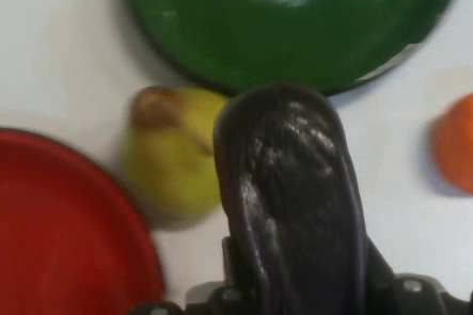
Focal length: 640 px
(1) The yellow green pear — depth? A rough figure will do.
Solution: ~34 cm.
